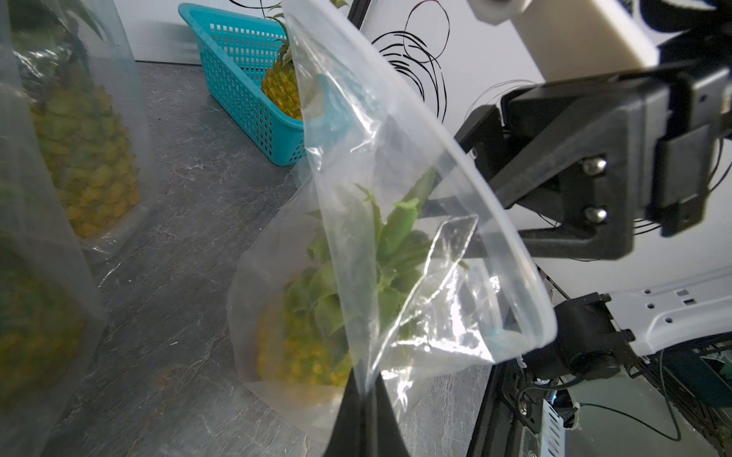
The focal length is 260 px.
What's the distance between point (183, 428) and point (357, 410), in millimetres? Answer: Roughly 220 mm.
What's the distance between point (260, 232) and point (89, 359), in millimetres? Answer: Roughly 184 mm.
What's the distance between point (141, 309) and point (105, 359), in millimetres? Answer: Roughly 42 mm.
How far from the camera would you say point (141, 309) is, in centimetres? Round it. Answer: Roughly 23 cm.
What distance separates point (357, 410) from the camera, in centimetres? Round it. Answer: Roughly 7 cm.
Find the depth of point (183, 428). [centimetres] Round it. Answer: Roughly 20 cm.
